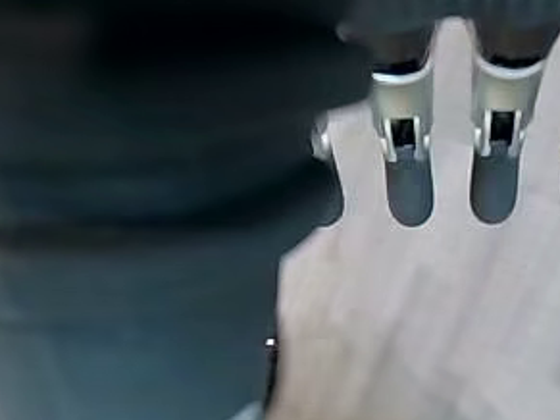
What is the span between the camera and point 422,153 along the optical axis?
0.528 ft

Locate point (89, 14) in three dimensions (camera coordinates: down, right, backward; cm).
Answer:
(-1.2, -1.2, -4.4)

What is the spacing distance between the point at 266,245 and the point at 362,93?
17 millimetres

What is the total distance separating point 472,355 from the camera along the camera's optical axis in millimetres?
886

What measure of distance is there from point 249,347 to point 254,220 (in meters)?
0.01

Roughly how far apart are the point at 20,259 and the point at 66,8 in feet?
0.06

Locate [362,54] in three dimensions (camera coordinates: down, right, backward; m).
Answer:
(-0.013, 0.008, -0.057)

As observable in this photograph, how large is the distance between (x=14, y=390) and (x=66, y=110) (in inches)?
0.90

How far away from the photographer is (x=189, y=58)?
0.05 meters

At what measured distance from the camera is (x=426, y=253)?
104.0cm

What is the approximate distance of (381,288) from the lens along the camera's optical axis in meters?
1.12

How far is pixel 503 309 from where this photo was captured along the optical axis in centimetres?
85.9

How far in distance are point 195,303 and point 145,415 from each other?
10 mm

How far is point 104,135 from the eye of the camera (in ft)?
0.15

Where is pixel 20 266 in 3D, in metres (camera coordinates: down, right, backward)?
(0.004, -0.018, -0.047)

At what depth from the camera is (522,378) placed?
796 millimetres

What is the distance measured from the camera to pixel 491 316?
34.42 inches
